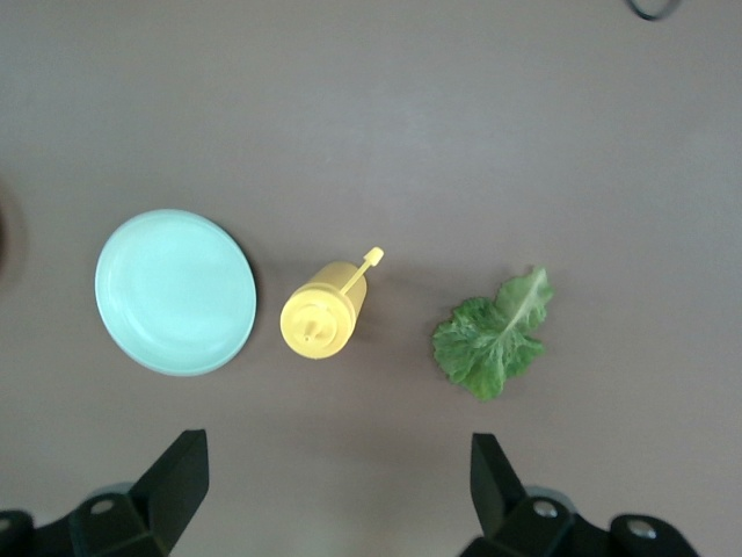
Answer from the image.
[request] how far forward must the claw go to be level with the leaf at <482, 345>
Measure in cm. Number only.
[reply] 35.8
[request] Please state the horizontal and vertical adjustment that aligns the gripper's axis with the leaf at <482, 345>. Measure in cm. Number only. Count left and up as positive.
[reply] (-14.2, -5.8)
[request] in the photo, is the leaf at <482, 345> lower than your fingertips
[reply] no
